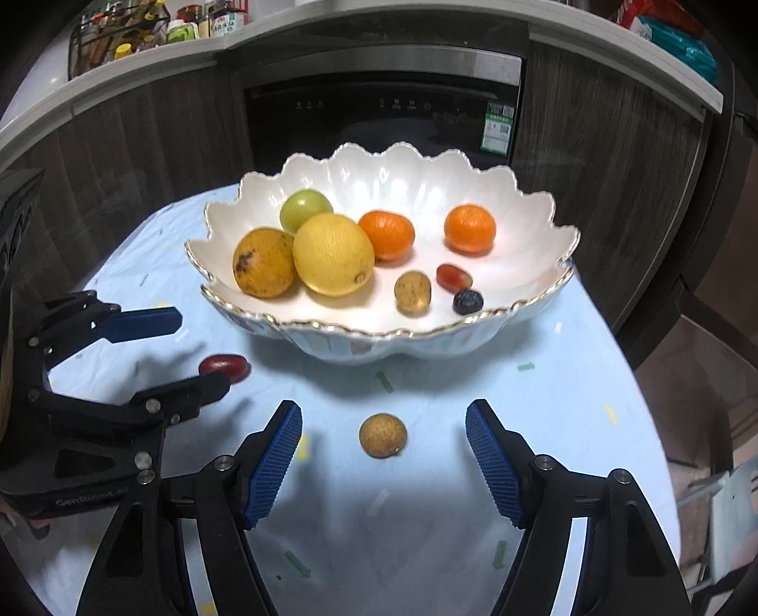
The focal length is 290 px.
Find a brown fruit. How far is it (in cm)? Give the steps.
Position in the image: (383, 435)
Opposite edges: (360, 443), (405, 427)
Size in the image = √((405 − 360)² + (443 − 427)²) = 48 px
Physical size ≈ 2.2 cm
Depth = focal length × physical size ÷ size in the image = 290 × 2.2 ÷ 48 = 13.3 cm
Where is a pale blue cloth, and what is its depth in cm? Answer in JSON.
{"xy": [401, 535], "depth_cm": 11.0}
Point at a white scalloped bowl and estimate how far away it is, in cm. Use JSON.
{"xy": [509, 268], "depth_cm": 21.5}
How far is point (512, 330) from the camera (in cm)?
19.1
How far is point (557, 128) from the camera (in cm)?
30.9
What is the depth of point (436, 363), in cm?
17.6
